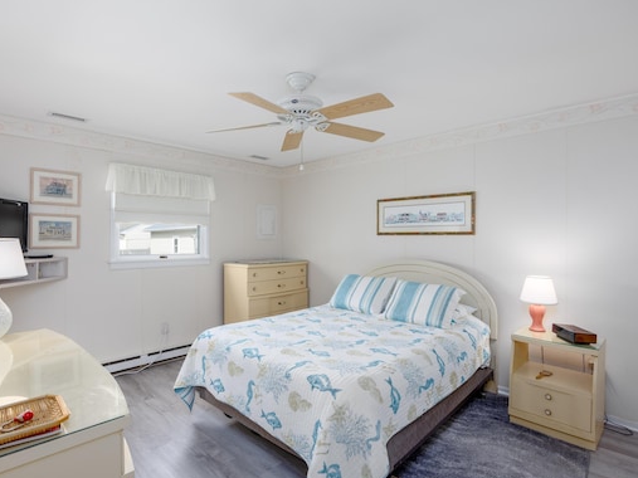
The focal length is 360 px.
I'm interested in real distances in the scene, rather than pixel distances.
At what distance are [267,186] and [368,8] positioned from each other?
369 centimetres

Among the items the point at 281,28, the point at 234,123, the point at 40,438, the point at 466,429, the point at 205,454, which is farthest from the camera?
the point at 234,123

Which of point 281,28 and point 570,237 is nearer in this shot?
point 281,28

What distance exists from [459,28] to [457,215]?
212 cm

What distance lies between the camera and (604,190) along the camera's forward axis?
3.00m

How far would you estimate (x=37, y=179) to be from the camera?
320 centimetres

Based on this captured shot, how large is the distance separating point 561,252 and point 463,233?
82 centimetres

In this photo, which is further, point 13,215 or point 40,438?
point 13,215

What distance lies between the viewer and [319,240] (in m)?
4.98

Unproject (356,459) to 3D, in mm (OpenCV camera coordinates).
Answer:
(186, 1119, 1852)

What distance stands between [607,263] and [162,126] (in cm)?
398

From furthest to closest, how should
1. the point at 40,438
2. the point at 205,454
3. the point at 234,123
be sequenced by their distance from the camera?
1. the point at 234,123
2. the point at 205,454
3. the point at 40,438

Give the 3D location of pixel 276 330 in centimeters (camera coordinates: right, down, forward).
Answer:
(-36, 75, 296)

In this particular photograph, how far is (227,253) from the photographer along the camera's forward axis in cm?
477

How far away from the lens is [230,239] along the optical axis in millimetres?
4814

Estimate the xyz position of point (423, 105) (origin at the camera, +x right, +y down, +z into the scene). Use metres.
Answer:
(0.83, -1.08, 3.00)

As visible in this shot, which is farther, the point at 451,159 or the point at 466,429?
the point at 451,159

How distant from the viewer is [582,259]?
3.09 meters

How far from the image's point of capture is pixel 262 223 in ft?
17.1

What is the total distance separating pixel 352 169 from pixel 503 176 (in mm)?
1723

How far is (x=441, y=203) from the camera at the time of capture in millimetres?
3860

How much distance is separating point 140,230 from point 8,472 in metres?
3.35

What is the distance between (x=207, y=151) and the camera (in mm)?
4398
